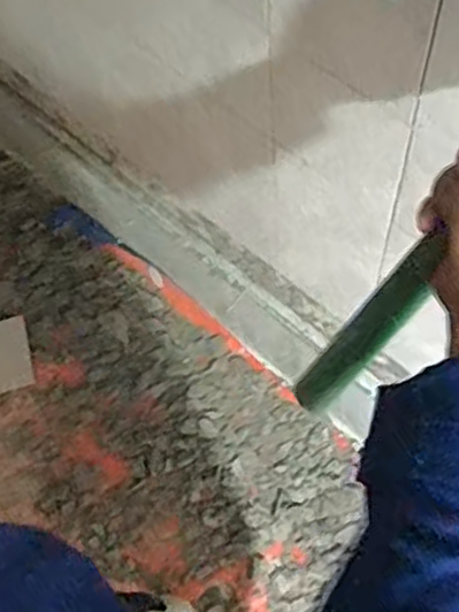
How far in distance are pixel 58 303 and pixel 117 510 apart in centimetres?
43.9

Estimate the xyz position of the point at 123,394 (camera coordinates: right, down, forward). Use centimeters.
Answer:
(-20.5, 17.1, 154.2)

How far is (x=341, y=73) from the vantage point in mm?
600

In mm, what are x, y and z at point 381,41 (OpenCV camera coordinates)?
(110, -191, 536)

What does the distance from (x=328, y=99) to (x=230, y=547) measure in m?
0.98

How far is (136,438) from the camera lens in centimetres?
151.1

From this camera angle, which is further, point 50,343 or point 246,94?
point 50,343

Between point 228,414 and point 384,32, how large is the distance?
1.07m

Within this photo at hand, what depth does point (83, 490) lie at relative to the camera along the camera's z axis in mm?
1478

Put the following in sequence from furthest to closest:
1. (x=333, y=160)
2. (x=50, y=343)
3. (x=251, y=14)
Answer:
(x=50, y=343) → (x=333, y=160) → (x=251, y=14)

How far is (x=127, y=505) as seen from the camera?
146.2cm

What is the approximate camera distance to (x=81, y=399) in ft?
5.08

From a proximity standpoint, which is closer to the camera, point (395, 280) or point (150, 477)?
point (395, 280)

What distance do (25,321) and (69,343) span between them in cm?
10.4

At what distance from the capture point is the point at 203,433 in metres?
1.50

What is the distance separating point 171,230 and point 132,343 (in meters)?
0.35

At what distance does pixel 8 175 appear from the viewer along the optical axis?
5.767 ft

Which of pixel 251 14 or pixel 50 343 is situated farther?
pixel 50 343

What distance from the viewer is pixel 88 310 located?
160.7 centimetres

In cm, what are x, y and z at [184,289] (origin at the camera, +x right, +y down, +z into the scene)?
(-8.9, -3.6, 158.7)

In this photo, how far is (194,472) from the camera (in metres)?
1.47

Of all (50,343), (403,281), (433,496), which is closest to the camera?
(433,496)

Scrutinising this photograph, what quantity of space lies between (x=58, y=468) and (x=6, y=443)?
11.4 cm
